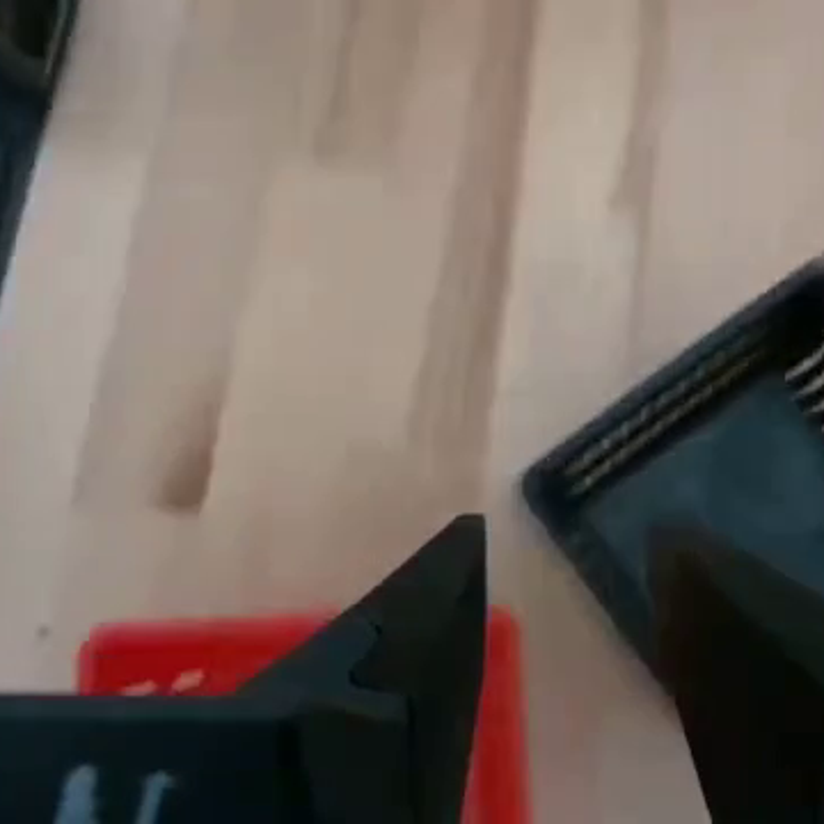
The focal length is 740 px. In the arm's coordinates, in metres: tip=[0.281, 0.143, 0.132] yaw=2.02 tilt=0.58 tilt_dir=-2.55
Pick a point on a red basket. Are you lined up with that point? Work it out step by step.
Red basket: at (175, 655)
Where the gripper would land: (563, 564)
Error right in the picture ≈ -0.108 m
Error up in the picture ≈ -0.027 m
Picture right, in the arm's axes = (cos(yaw), sin(yaw)) = (cos(2.02), sin(2.02)) = (-0.434, 0.901)
Picture up, in the arm's axes = (-sin(yaw), cos(yaw)) = (-0.901, -0.434)
Move = error right * picture right + error up * picture up = -0.108 * (-0.434, 0.901) + (-0.027) * (-0.901, -0.434) = (0.071, -0.086) m
Target = tip + move = (0.281, 0.143) + (0.071, -0.086) = (0.352, 0.057) m
Distance to move = sqrt(0.071^2 + (-0.086)^2) = 0.112 m
Lined up (within 0.02 m)? 0.112 >= 0.02, so no
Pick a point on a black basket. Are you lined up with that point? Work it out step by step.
Black basket: at (799, 438)
Where the gripper would land: (563, 564)
Error right in the picture ≈ 0.079 m
Error up in the picture ≈ 0.041 m
Picture right, in the arm's axes = (cos(yaw), sin(yaw)) = (cos(2.02), sin(2.02)) = (-0.434, 0.901)
Picture up, in the arm's axes = (-sin(yaw), cos(yaw)) = (-0.901, -0.434)
Move = error right * picture right + error up * picture up = 0.079 * (-0.434, 0.901) + 0.041 * (-0.901, -0.434) = (-0.071, 0.053) m
Target = tip + move = (0.281, 0.143) + (-0.071, 0.053) = (0.210, 0.196) m
Distance to move = sqrt((-0.071)^2 + 0.053^2) = 0.089 m
Lined up (within 0.02 m)? 0.089 >= 0.02, so no
